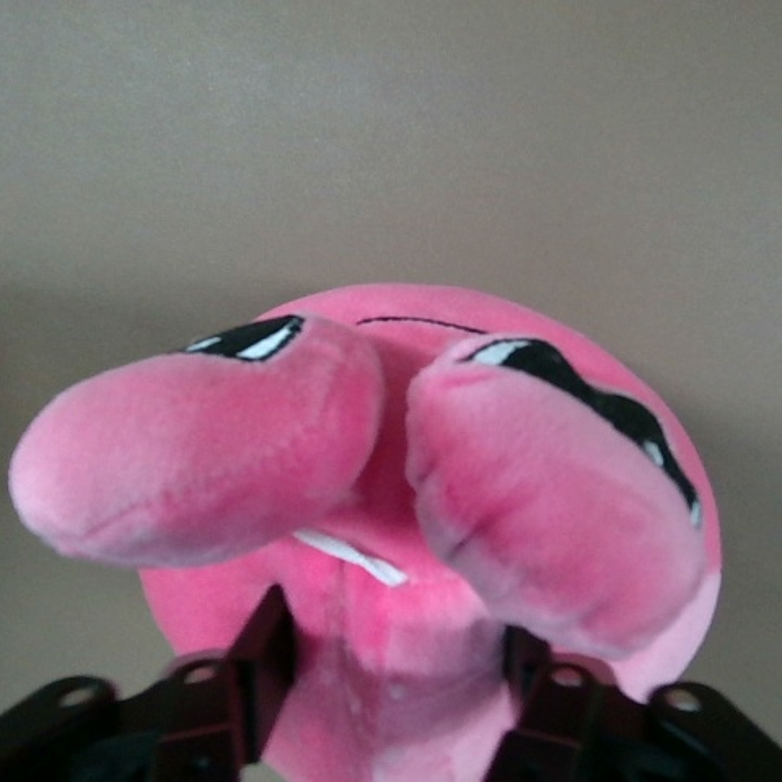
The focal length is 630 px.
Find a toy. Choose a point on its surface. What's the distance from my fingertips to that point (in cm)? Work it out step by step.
Where the fingertips would meet: at (405, 623), depth ≈ 16.4 cm
Toy: at (422, 456), depth ≈ 12.0 cm
Ahead = object depth - fingertip depth = 12.0 - 16.4 = -4.4 cm
Right of the fingertips ≈ 0.6 cm
Down from the fingertips ≈ -4.8 cm
Total distance = √(ahead² + right² + down²) = √((-4.4)² + 0.6² + (-4.8)²) = 6.5 cm
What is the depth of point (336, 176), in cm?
25.1
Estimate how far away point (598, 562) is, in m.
0.105
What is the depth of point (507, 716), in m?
0.151
